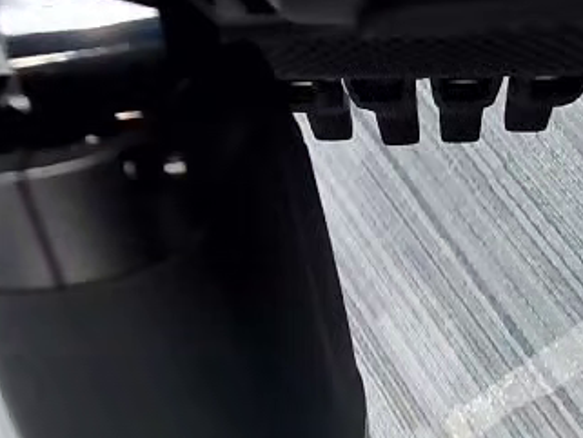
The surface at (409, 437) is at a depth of 23.7 inches.
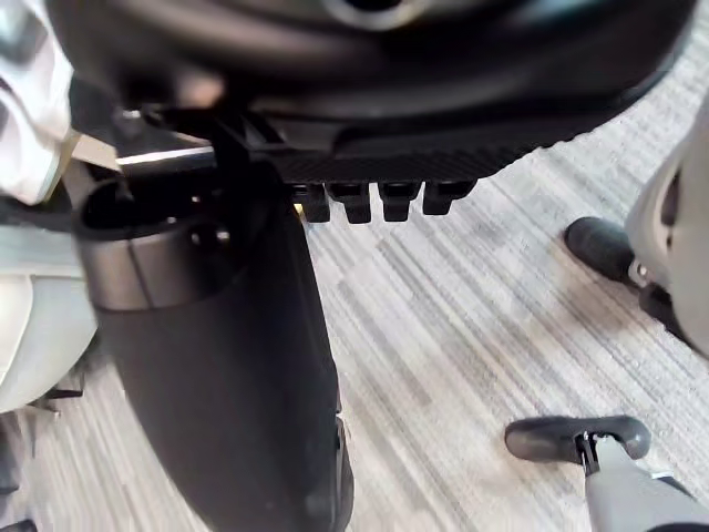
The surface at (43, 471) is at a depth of 50.3 inches.
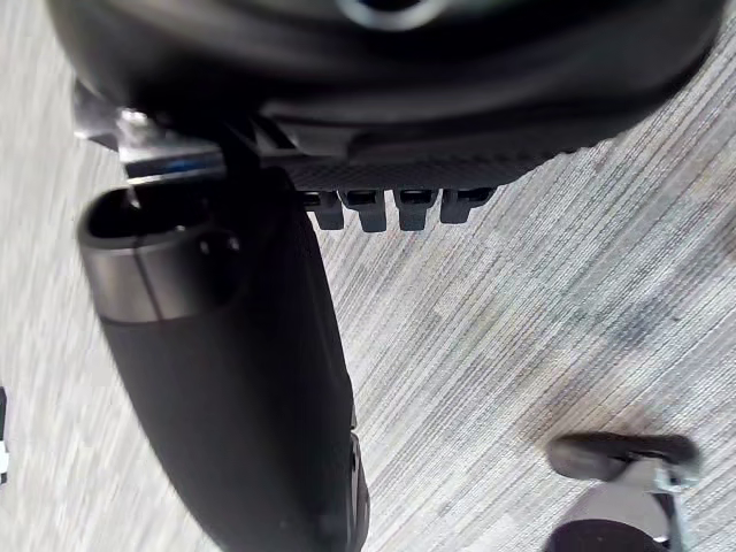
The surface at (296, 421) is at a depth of 2.1 inches.
